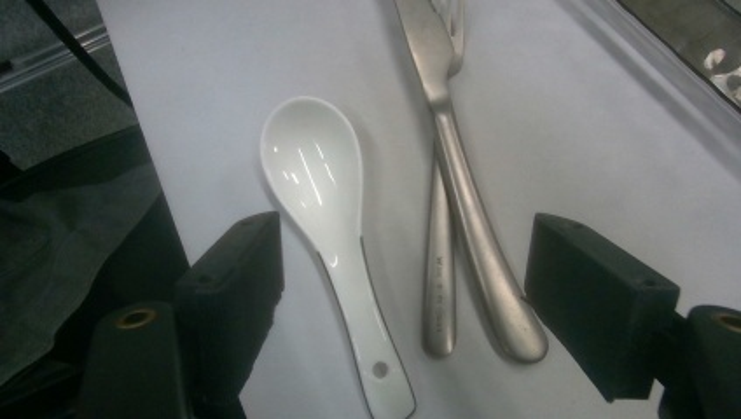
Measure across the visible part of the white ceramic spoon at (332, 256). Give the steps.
True size ≈ 11.6 cm
Endpoints: (297, 97), (360, 380)
Size in pixels = √((360 - 297)² + (380 - 97)²) = 290 px
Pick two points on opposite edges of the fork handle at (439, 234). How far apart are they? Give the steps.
True size ≈ 8.1 cm
Endpoints: (439, 163), (439, 355)
Size in pixels = 355 - 163 = 192 px
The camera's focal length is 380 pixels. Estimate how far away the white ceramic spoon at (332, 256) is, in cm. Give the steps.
Distance from the camera = focal length × true size / size in pixels = 380 × 11.6 / 290 = 15.2 cm
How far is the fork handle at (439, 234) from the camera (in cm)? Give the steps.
Distance from the camera = focal length × true size / size in pixels = 380 × 8.1 / 192 = 16.0 cm
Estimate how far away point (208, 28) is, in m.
0.214
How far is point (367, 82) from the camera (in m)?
0.194
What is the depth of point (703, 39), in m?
0.172
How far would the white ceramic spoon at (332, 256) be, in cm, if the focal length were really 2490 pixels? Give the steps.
Distance from the camera = focal length × true size / size in pixels = 2490 × 11.6 / 290 = 99.6 cm
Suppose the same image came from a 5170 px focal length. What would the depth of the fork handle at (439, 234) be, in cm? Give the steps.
Distance from the camera = focal length × true size / size in pixels = 5170 × 8.1 / 192 = 218.1 cm
